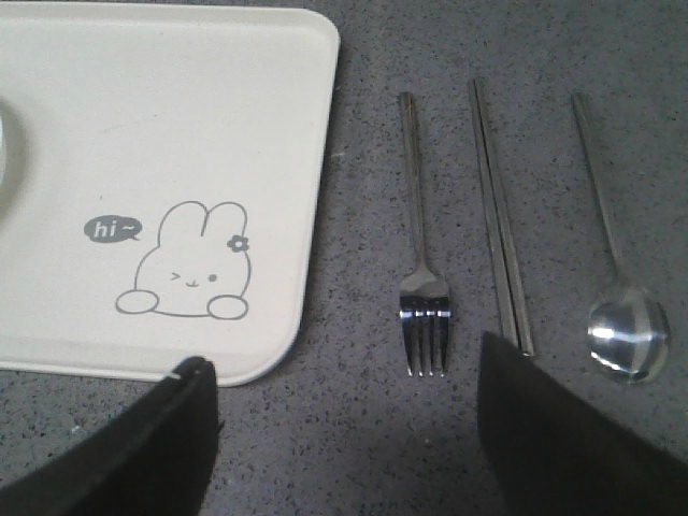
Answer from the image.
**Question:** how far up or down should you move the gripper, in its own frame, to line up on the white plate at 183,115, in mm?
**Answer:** You'd move 30 mm up.

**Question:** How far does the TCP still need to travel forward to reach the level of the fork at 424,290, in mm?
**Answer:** 140 mm along the approach axis.

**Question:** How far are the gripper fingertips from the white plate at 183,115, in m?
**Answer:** 0.271 m, roughly.

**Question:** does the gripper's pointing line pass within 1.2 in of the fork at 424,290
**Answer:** nope

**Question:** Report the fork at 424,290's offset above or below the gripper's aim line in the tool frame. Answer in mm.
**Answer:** The gripper should go 42 mm down.

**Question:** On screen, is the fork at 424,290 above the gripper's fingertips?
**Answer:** Yep.

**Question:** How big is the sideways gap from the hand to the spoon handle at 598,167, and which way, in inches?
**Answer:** 5.6 in right or so.

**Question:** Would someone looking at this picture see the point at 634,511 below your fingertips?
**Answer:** Yep.

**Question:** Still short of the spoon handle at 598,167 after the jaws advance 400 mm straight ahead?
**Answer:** nope

